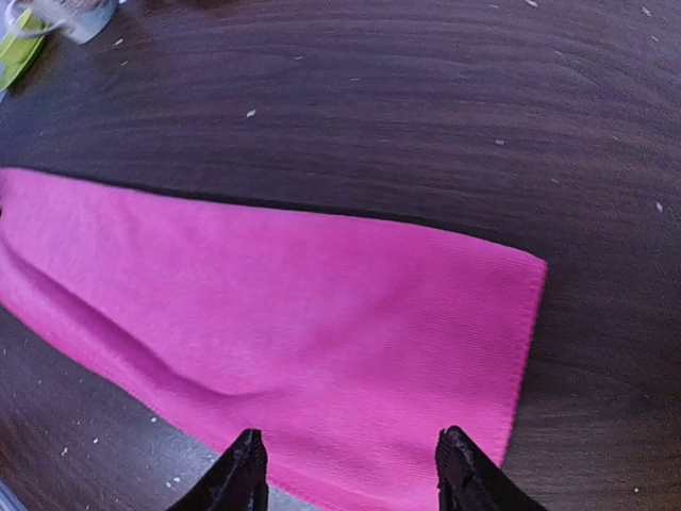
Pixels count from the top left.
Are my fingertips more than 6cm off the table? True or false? True
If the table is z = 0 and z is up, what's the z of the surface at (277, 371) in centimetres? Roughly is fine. It's 0cm up.
